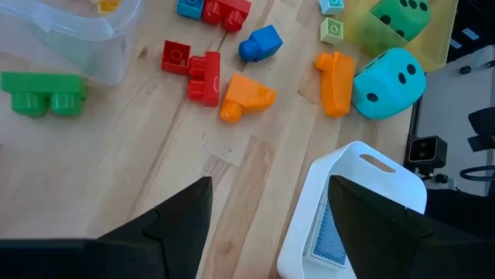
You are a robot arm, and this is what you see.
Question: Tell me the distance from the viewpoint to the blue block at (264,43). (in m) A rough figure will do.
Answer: That's 0.35 meters.

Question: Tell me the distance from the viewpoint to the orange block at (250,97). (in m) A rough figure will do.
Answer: That's 0.32 meters.

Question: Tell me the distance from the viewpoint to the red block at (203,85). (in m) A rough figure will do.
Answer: That's 0.31 meters.

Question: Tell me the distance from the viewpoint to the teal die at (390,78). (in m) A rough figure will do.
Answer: That's 0.35 meters.

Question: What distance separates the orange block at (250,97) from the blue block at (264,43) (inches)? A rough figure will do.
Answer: My estimate is 3 inches.

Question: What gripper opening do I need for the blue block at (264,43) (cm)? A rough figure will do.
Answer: roughly 4 centimeters

